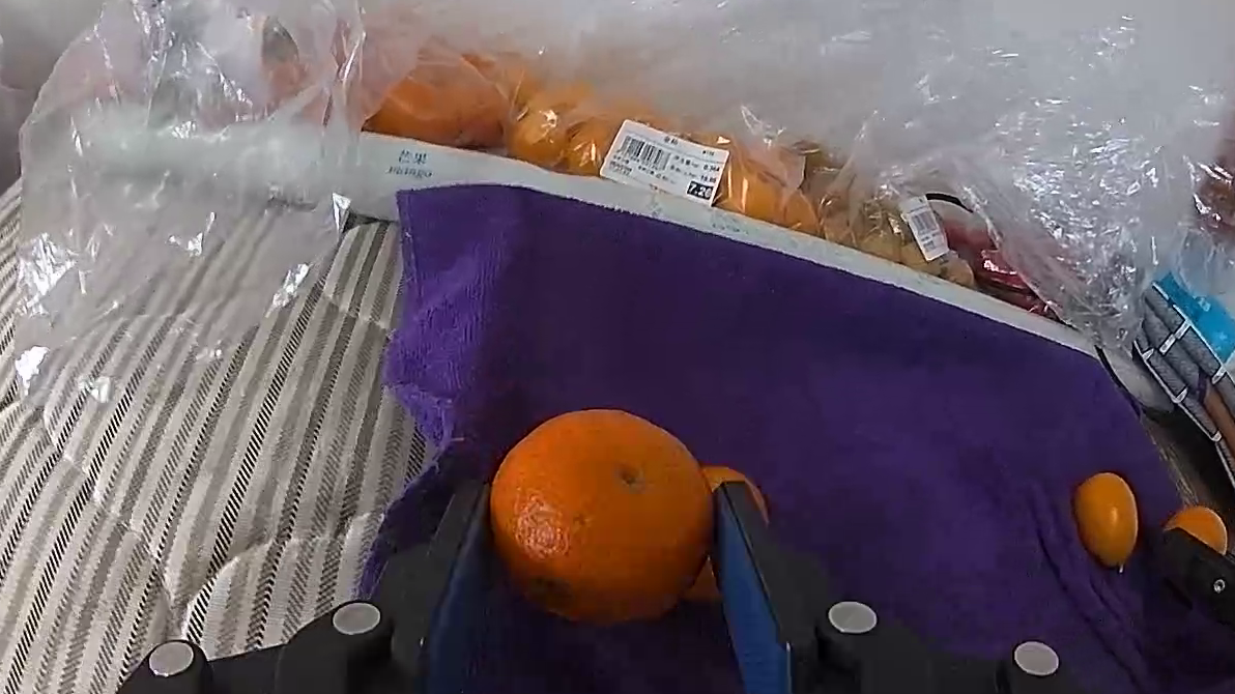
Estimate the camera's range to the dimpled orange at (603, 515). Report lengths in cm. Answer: approx. 10.1 centimetres
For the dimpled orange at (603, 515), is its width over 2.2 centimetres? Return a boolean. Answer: true
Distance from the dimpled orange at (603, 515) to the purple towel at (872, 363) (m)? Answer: approx. 0.192 metres
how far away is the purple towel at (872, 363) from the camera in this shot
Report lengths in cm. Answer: approx. 25.4 centimetres
